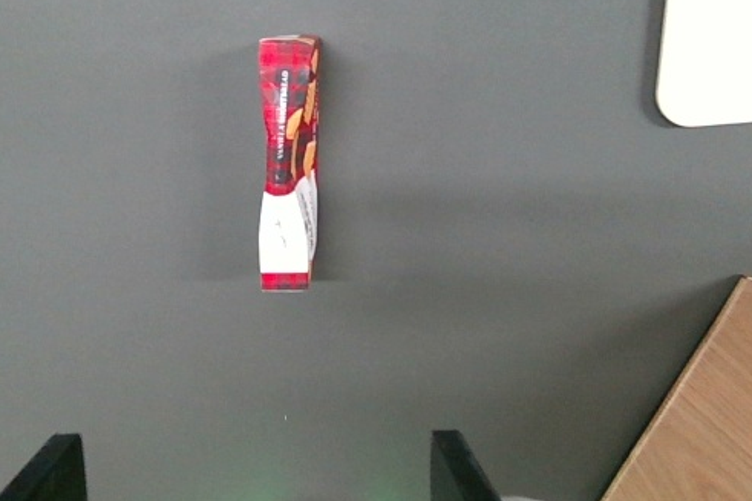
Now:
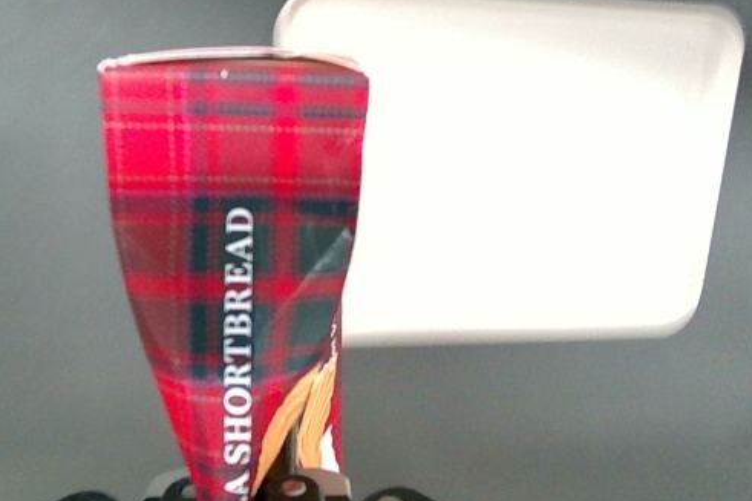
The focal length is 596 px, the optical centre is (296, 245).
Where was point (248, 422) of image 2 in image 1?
moved
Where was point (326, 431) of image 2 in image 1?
moved
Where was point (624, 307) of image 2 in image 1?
out of view
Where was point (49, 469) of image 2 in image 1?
[489, 227]
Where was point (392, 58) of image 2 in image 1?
out of view
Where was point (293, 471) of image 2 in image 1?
on the gripper
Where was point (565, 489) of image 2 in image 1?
out of view
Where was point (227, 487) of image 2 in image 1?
moved
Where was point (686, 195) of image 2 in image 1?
out of view
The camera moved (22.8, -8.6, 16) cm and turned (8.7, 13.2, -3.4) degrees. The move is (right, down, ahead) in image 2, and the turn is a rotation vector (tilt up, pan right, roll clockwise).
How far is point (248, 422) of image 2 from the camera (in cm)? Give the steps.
Match in image 1: it moved, so can't triangulate
Depth ~ 9.8 cm
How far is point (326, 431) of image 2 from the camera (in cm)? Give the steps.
Match in image 1: it moved, so can't triangulate
Depth ~ 13.5 cm
